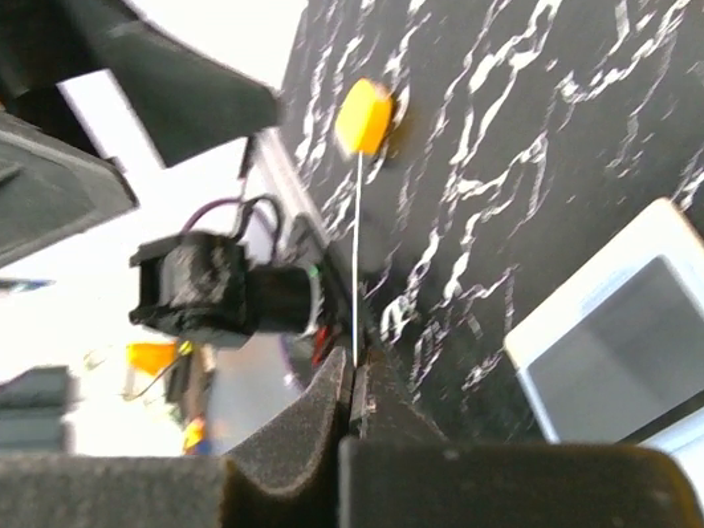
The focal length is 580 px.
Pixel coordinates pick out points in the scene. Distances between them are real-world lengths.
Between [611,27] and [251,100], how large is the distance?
16.0 cm

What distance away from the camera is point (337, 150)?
0.512 metres

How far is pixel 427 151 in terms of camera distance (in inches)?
14.84

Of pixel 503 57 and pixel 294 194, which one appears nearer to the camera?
pixel 503 57

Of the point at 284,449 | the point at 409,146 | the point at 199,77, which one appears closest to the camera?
the point at 284,449

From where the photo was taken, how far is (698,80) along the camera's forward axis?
21.1 cm

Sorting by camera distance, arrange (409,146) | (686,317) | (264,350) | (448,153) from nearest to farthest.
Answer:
(686,317) < (448,153) < (409,146) < (264,350)

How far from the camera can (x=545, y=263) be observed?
0.273 metres

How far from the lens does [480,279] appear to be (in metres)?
0.317

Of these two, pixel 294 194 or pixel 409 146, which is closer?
pixel 409 146

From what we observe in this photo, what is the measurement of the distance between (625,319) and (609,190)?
0.059 m

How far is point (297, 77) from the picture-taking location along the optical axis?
0.624 m

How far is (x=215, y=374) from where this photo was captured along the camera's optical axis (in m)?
0.857

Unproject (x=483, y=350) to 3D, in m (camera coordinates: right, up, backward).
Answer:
(0.072, -0.048, -0.309)

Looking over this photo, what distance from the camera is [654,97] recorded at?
0.227 metres

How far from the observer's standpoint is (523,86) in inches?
11.77

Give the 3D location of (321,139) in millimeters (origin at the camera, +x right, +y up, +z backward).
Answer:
(-28, 116, -548)

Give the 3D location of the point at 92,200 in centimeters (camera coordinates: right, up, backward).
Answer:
(-7.5, 1.8, -17.2)

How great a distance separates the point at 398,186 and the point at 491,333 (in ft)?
0.477

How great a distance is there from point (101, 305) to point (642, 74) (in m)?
0.391

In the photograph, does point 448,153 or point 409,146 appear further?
point 409,146

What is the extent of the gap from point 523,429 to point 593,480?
264 millimetres

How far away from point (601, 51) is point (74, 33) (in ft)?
0.758
